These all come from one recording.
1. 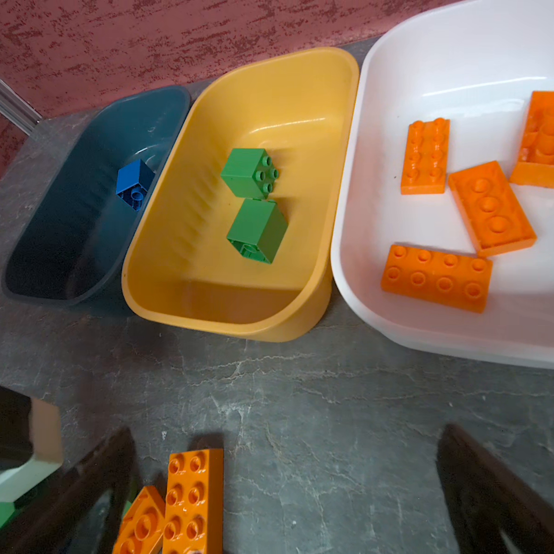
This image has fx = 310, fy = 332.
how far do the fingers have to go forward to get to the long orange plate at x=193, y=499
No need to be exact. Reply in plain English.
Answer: 5 centimeters forward.
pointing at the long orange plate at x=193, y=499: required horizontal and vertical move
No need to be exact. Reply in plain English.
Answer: 5 centimeters to the left and 12 centimeters down, roughly.
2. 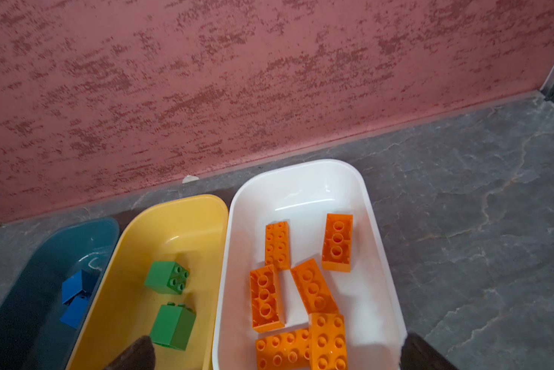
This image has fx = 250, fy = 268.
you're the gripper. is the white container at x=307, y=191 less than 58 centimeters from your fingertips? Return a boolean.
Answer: True
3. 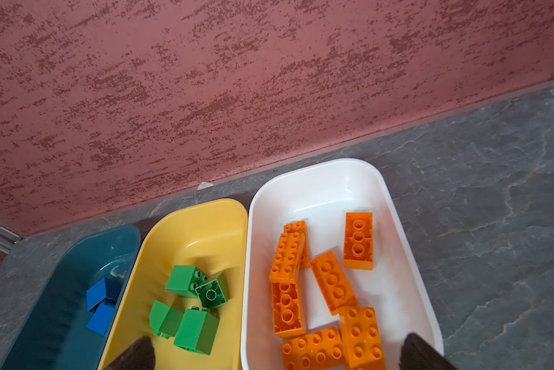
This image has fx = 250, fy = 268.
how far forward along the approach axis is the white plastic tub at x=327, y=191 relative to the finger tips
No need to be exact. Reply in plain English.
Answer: Close to 26 centimeters.
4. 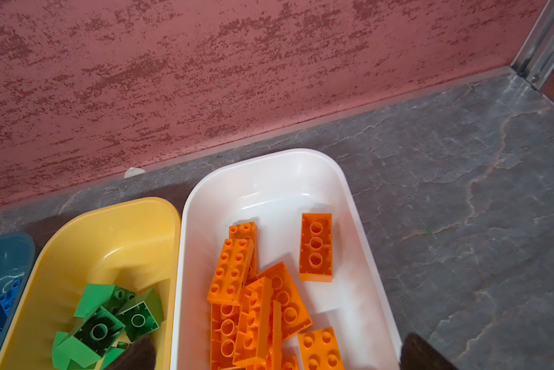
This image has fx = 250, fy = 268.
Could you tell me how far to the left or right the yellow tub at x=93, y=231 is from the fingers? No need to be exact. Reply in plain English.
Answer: 21 centimeters to the left or so.
